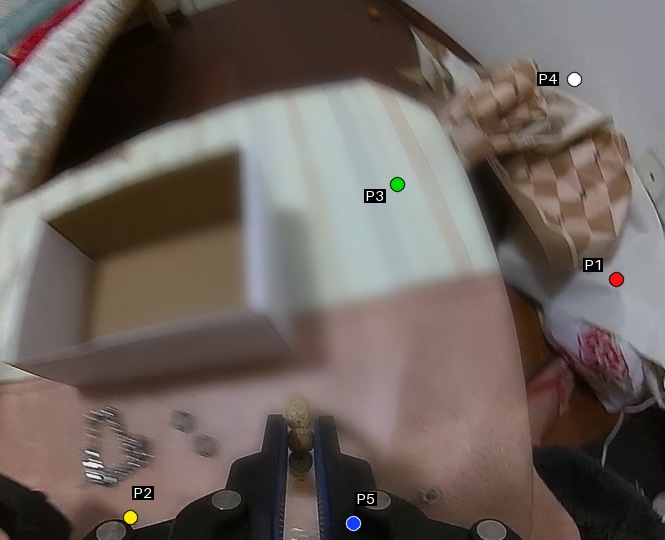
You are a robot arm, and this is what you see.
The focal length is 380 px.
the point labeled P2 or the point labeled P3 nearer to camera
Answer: It's the point labeled P2.
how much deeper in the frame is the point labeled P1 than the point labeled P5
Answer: About 42.6 cm further away.
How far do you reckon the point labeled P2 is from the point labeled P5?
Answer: Around 20.5 cm, point to point.
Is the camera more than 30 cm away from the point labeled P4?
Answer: Yes.
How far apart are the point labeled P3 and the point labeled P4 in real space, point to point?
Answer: Looks like 69.6 cm.
